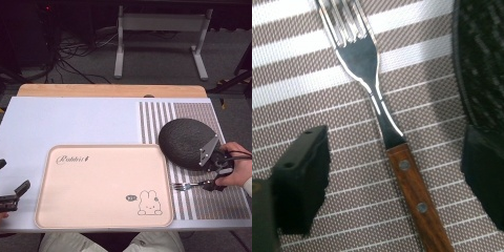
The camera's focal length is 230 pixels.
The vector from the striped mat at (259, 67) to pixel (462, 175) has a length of 5.5 inches.
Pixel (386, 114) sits 5.4 inches from the camera.
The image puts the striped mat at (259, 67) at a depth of 5.3 inches.
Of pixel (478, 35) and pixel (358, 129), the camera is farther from pixel (358, 129).
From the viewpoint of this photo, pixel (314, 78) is 5.3 inches away.
